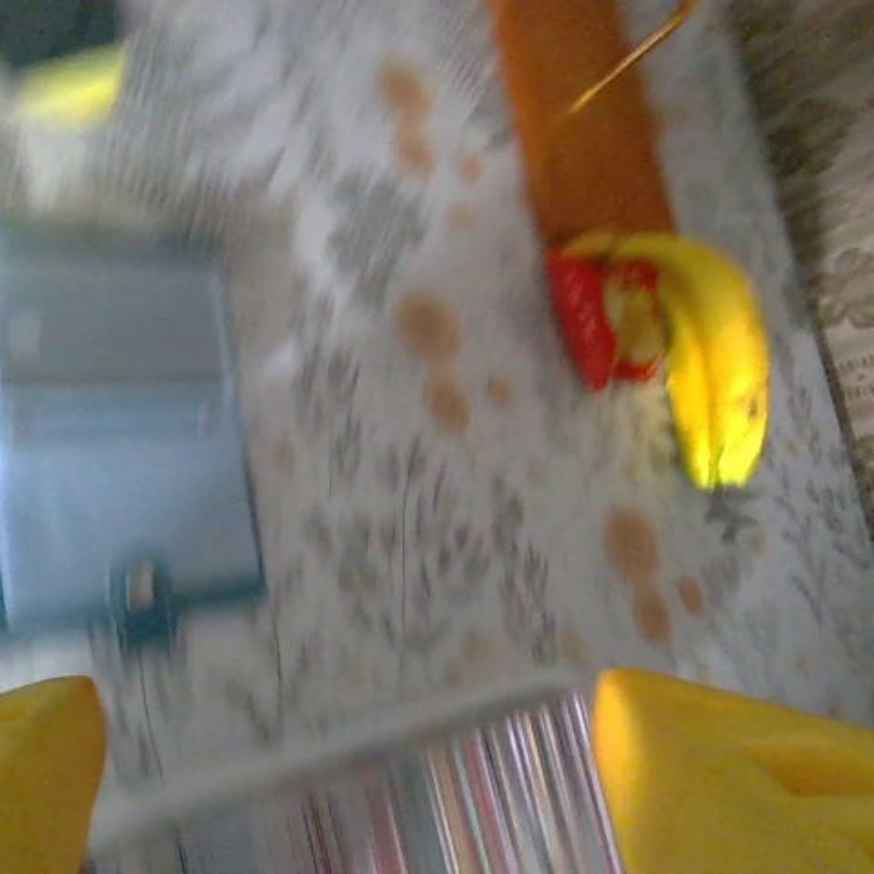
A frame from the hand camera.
the cards located at (481, 800) depth (metres) ... 0.26
wrist image vertical delta from the gripper's centerline to the cards located at (481, 800) (metres; use signs: + is down) ... 0.16
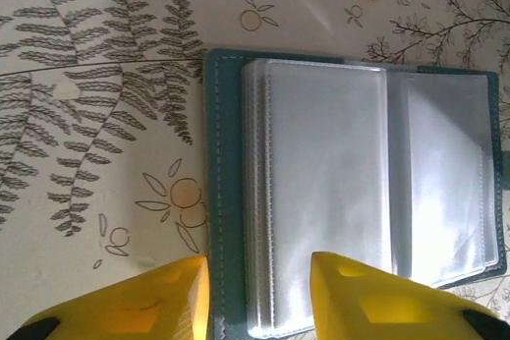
the open holder located at (328, 182) depth (metres) ... 0.14
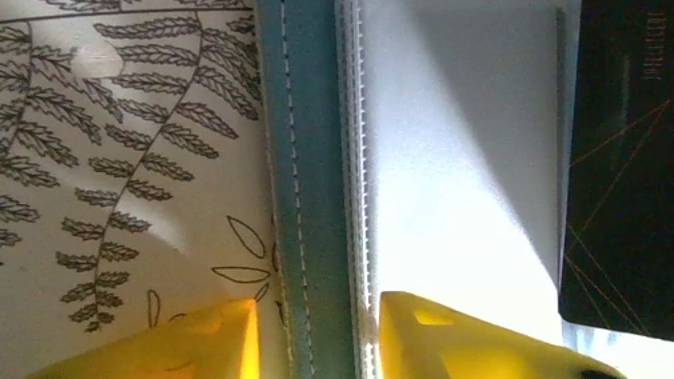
the dark card located at (645, 171) depth (metres) ... 0.11
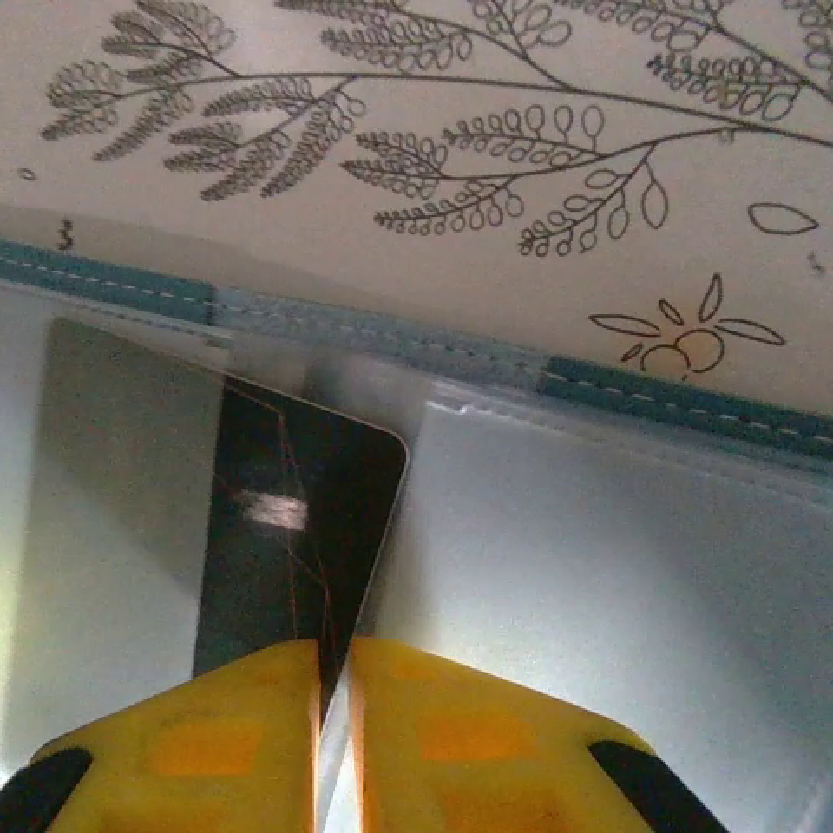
the opened teal card holder located at (705, 413) depth (metres) ... 0.08
